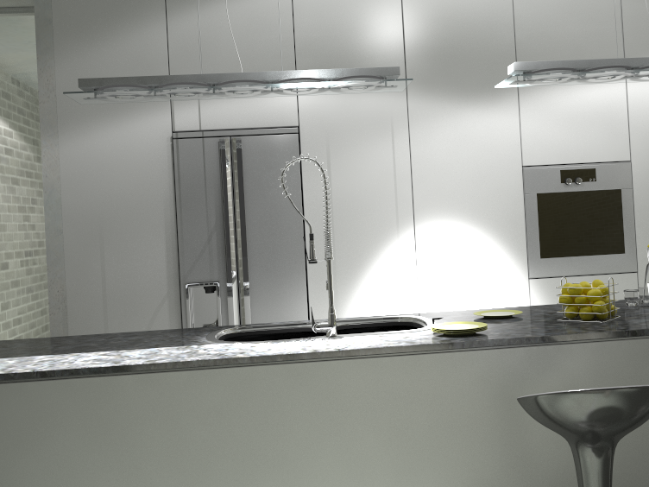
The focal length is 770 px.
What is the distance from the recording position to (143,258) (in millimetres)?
4598

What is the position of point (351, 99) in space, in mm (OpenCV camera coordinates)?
(166, -878, 4642)

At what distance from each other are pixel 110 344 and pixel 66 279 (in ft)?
4.94

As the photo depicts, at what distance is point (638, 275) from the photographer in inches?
188

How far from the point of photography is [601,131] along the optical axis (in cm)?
473

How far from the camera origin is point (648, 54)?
474cm

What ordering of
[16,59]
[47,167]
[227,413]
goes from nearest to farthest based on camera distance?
1. [227,413]
2. [47,167]
3. [16,59]

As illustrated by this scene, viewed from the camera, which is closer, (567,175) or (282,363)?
(282,363)

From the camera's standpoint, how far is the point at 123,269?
4592 millimetres

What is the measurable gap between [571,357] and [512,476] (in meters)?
0.48

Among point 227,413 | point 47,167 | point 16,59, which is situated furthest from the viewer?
point 16,59

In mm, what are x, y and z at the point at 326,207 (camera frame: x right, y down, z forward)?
(9, -145, 3077)

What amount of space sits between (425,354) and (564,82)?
1.60 meters

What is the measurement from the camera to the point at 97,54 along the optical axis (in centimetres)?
455

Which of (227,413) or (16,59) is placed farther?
(16,59)

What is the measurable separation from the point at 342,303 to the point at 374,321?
1107 millimetres

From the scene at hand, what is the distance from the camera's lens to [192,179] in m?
4.56

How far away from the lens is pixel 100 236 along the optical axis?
4.58 m

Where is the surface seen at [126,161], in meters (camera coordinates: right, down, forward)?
(-1.18, -0.49, 4.58)

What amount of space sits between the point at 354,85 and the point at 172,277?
186 centimetres

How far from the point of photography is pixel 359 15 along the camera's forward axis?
463 cm

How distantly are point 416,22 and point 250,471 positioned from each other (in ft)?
9.83
